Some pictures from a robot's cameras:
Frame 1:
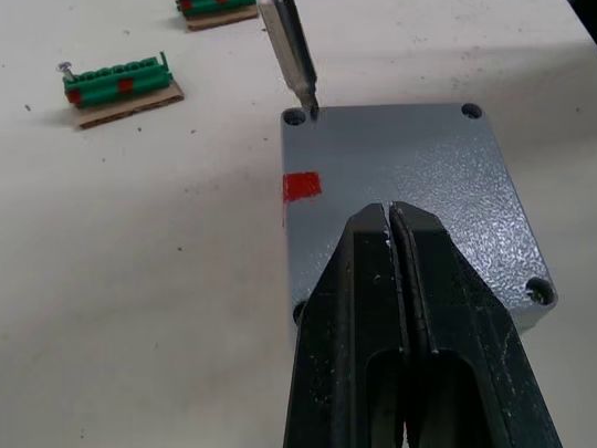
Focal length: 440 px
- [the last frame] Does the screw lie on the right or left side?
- left
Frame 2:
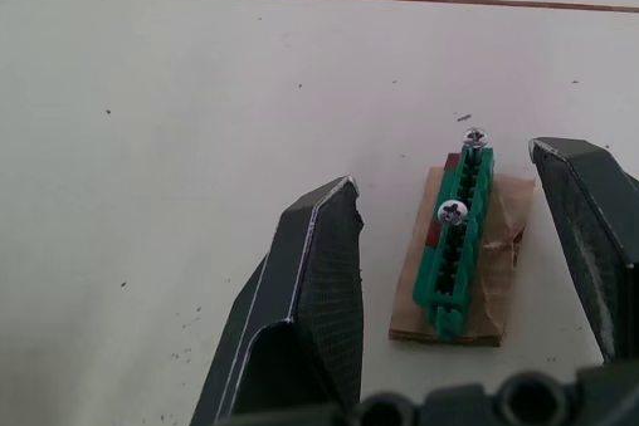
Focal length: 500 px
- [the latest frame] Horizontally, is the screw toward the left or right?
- right
